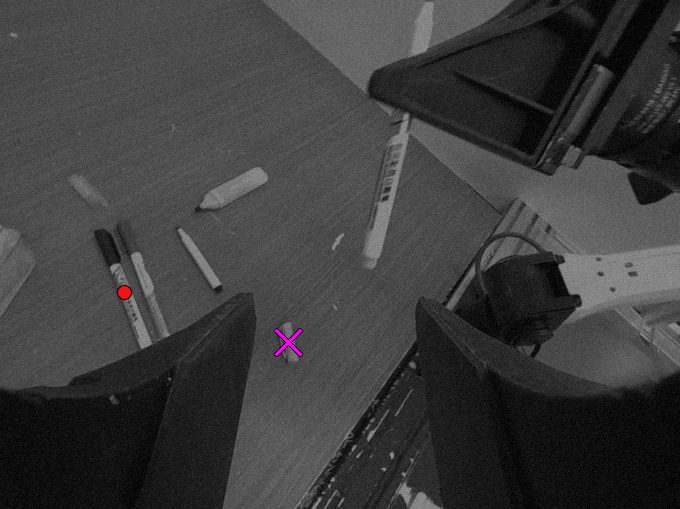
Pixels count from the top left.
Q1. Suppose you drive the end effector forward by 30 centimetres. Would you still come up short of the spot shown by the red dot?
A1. No

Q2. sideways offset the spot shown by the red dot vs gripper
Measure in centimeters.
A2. Should be 19.8 centimetres left.

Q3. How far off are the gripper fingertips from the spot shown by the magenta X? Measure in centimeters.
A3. Close to 28.9 centimetres.

